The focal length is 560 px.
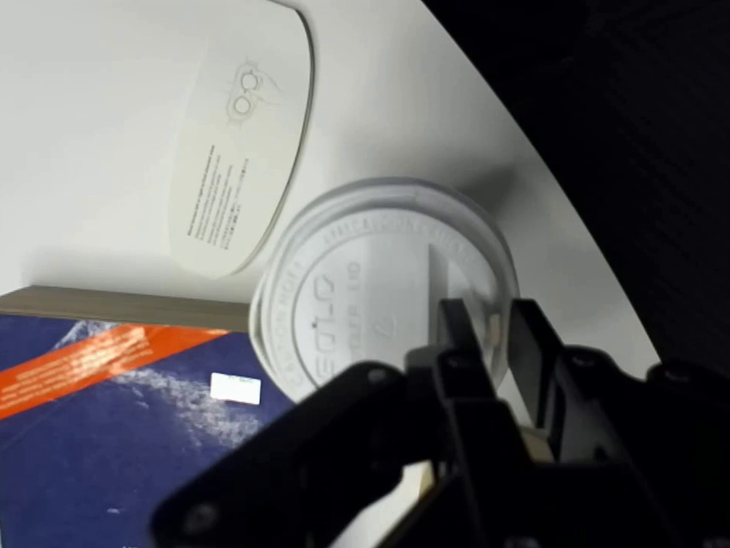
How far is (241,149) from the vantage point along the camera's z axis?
305 mm

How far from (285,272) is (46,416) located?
0.696 feet

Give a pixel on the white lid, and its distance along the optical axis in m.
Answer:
[380,294], 0.178 m

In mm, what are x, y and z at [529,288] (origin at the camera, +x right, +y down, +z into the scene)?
(91, 8, 306)

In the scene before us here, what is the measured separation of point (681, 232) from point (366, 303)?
1091 millimetres

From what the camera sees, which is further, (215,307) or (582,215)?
(582,215)

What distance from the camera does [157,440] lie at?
0.307 metres

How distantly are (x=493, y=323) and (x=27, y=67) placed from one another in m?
0.296

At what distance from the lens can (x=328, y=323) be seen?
0.183 meters

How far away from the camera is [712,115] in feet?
3.338

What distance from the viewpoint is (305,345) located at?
186 millimetres

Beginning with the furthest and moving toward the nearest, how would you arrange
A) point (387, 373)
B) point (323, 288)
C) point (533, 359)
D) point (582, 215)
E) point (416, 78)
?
point (582, 215) → point (416, 78) → point (323, 288) → point (533, 359) → point (387, 373)

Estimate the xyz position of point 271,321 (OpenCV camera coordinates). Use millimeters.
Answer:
(-31, 16, 186)

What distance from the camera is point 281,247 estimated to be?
0.598 ft

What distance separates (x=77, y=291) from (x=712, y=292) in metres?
1.144

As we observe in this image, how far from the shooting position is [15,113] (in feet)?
1.055

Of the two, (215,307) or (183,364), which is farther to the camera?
(215,307)

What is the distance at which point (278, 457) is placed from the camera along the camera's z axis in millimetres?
96
